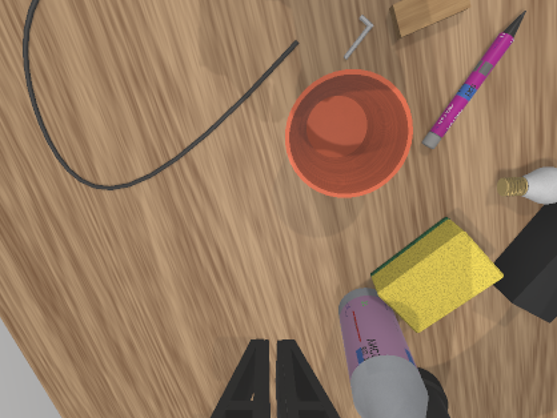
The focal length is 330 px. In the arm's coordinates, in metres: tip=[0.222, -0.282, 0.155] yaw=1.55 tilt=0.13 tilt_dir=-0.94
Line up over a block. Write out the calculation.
Block: at (431, 5)
Going straight down, the gripper lands at: (292, 182)
Gap right in the image ≈ 0.099 m
Gap up in the image ≈ 0.148 m
Image right, in the arm's axes = (cos(yaw), sin(yaw)) = (cos(1.55), sin(1.55)) = (0.021, 1.000)
Image up, in the arm's axes = (-sin(yaw), cos(yaw)) = (-1.000, 0.021)
Move = gap right × image right + gap up × image up = 0.099 × (0.021, 1.000) + 0.148 × (-1.000, 0.021) = (-0.146, 0.102) m
New position = tip + move = (0.222, -0.282) + (-0.146, 0.102) = (0.076, -0.180) m
Distance to move = √((-0.146)² + 0.102²) = 0.178 m
Lined up already (within 0.02 m)? 0.178 ≥ 0.02, so no
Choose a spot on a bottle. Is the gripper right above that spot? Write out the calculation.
Bottle: at (387, 384)
Going straight down, the gripper lands at: (292, 182)
Gap right in the image ≈ 0.078 m
Gap up in the image ≈ -0.116 m
Image right, in the arm's axes = (cos(yaw), sin(yaw)) = (cos(1.55), sin(1.55)) = (0.021, 1.000)
Image up, in the arm's axes = (-sin(yaw), cos(yaw)) = (-1.000, 0.021)
Move = gap right × image right + gap up × image up = 0.078 × (0.021, 1.000) + (-0.116) × (-1.000, 0.021) = (0.118, 0.076) m
New position = tip + move = (0.222, -0.282) + (0.118, 0.076) = (0.340, -0.206) m
Distance to move = √(0.118² + 0.076²) = 0.140 m
Lined up (within 0.02 m)? 0.140 ≥ 0.02, so no
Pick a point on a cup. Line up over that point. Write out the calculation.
Cup: at (348, 133)
Going straight down, the gripper lands at: (292, 182)
Gap right in the image ≈ 0.048 m
Gap up in the image ≈ 0.048 m
Image right, in the arm's axes = (cos(yaw), sin(yaw)) = (cos(1.55), sin(1.55)) = (0.021, 1.000)
Image up, in the arm's axes = (-sin(yaw), cos(yaw)) = (-1.000, 0.021)
Move = gap right × image right + gap up × image up = 0.048 × (0.021, 1.000) + 0.048 × (-1.000, 0.021) = (-0.047, 0.049) m
New position = tip + move = (0.222, -0.282) + (-0.047, 0.049) = (0.175, -0.233) m
Distance to move = √((-0.047)² + 0.049²) = 0.068 m
Lined up already (within 0.02 m)? 0.068 ≥ 0.02, so no
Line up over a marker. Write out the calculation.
Marker: at (472, 83)
Going straight down, the gripper lands at: (292, 182)
Gap right in the image ≈ 0.142 m
Gap up in the image ≈ 0.094 m
Image right, in the arm's axes = (cos(yaw), sin(yaw)) = (cos(1.55), sin(1.55)) = (0.021, 1.000)
Image up, in the arm's axes = (-sin(yaw), cos(yaw)) = (-1.000, 0.021)
Move = gap right × image right + gap up × image up = 0.142 × (0.021, 1.000) + 0.094 × (-1.000, 0.021) = (-0.091, 0.144) m
New position = tip + move = (0.222, -0.282) + (-0.091, 0.144) = (0.131, -0.138) m
Distance to move = √((-0.091)² + 0.144²) = 0.170 m
Lined up already (within 0.02 m)? 0.170 ≥ 0.02, so no
